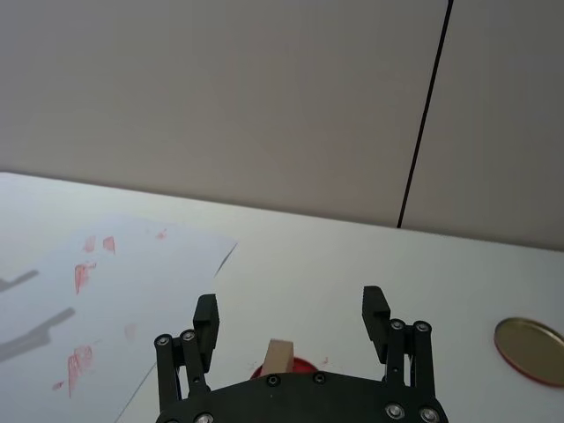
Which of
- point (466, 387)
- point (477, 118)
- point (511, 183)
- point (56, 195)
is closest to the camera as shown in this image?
point (466, 387)

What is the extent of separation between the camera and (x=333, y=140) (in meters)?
0.414

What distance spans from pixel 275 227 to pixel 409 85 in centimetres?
22.7

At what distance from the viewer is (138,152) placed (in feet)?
1.618

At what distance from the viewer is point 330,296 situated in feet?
1.177

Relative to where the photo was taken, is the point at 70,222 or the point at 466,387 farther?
the point at 70,222

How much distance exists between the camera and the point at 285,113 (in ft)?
1.342

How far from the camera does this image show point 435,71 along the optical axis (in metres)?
0.346

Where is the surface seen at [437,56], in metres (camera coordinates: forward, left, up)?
(0.339, -0.154, 0.153)

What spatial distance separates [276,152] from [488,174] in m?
0.248

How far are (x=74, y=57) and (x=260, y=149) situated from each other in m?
0.261

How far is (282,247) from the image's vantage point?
1.382 ft

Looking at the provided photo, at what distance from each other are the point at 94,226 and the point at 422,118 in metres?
0.419

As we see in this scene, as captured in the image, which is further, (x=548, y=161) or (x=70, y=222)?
(x=70, y=222)

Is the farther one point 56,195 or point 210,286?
point 56,195

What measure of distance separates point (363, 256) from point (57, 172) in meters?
0.490

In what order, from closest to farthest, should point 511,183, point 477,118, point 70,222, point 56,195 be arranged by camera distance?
point 477,118 → point 511,183 → point 70,222 → point 56,195

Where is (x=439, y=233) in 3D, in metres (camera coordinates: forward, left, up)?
(0.448, -0.205, -0.029)

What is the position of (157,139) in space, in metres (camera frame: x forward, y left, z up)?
(0.474, 0.169, 0.099)

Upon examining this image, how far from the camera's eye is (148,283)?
0.371 metres

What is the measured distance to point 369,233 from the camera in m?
0.442

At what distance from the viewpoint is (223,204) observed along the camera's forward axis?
499mm

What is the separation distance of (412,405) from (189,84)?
1.337 feet
